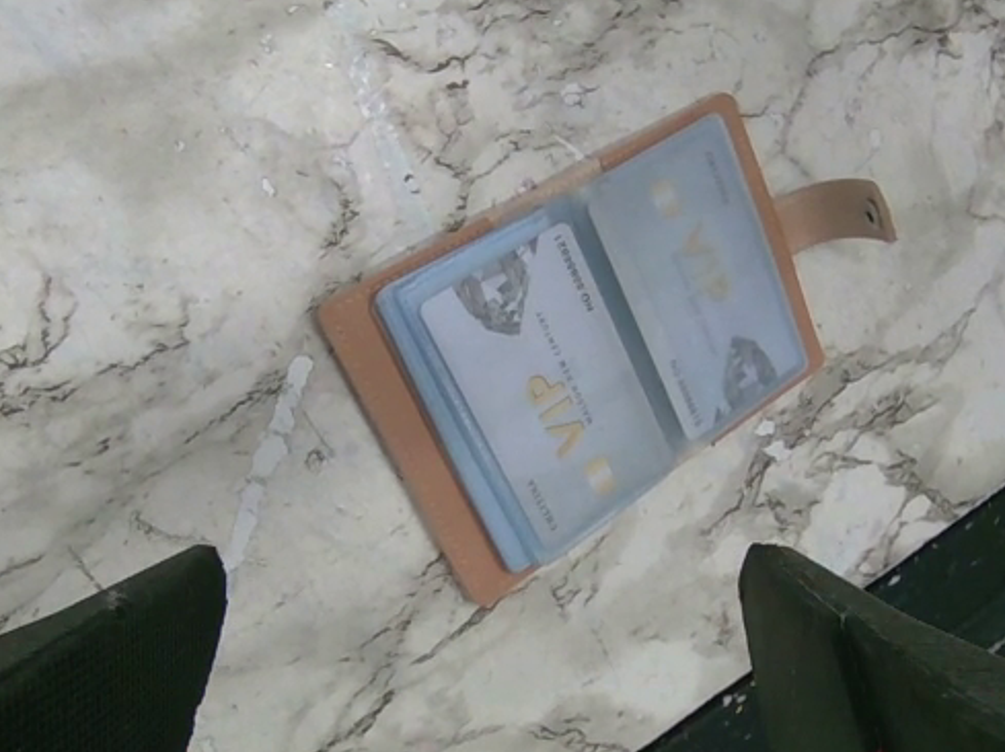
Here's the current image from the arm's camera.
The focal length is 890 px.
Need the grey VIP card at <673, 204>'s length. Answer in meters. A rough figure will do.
0.09 m

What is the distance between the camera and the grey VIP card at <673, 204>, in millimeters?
280 mm

